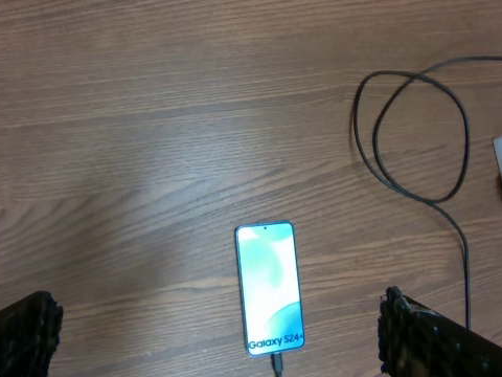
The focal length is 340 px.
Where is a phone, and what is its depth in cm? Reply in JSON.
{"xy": [265, 240], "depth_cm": 42.4}
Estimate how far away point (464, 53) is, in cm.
52.7
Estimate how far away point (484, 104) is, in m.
0.527
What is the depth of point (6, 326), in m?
0.074
